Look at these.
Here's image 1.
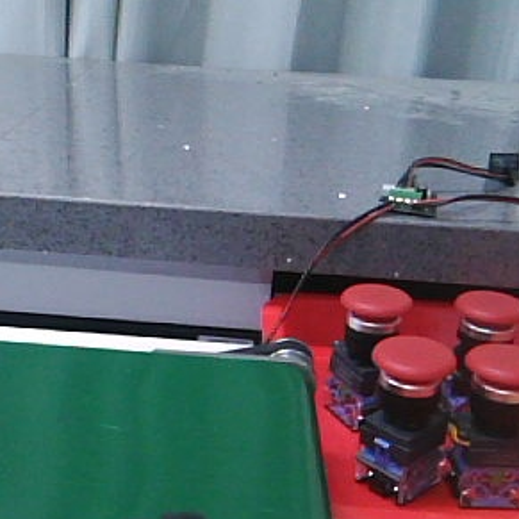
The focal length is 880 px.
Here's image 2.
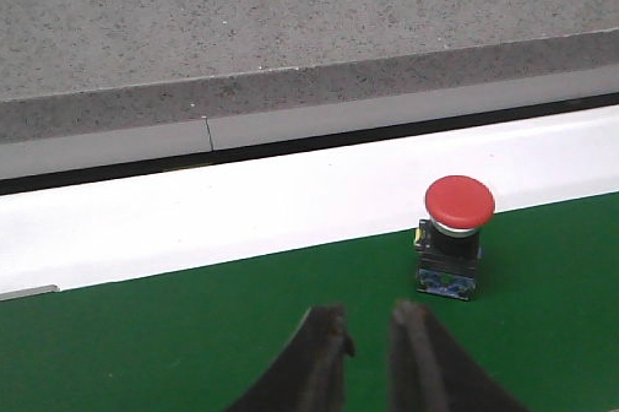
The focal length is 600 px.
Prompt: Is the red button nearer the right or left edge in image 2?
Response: right

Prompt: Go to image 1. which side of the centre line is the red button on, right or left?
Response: right

